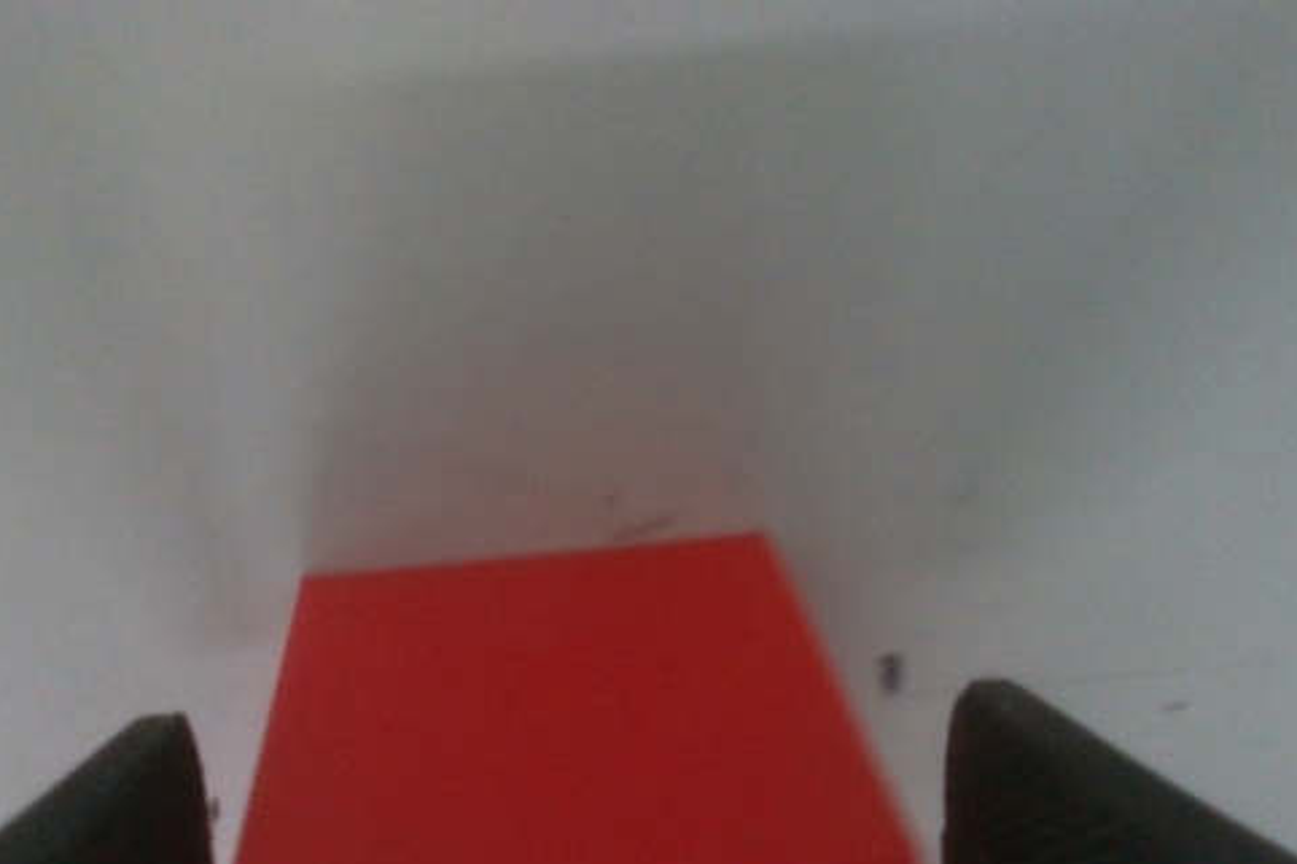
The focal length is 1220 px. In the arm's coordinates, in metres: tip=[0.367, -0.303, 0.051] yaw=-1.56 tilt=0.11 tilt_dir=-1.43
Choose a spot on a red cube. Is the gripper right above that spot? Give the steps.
Red cube: at (563, 741)
Going straight down, the gripper lands at: (600, 783)
Offset right in the picture ≈ -0.005 m
Offset up in the picture ≈ 0.011 m
Picture right, in the arm's axes = (cos(yaw), sin(yaw)) = (cos(-1.56), sin(-1.56)) = (0.011, -1.000)
Picture up, in the arm's axes = (-sin(yaw), cos(yaw)) = (1.000, 0.011)
Move = offset right × picture right + offset up × picture up = -0.005 × (0.011, -1.000) + 0.011 × (1.000, 0.011) = (0.011, 0.005) m
Target = tip + move = (0.367, -0.303) + (0.011, 0.005) = (0.378, -0.298) m
Length of the move = √(0.011² + 0.005²) = 0.012 m
Lined up (within 0.02 m)? 0.012 < 0.02, so yes
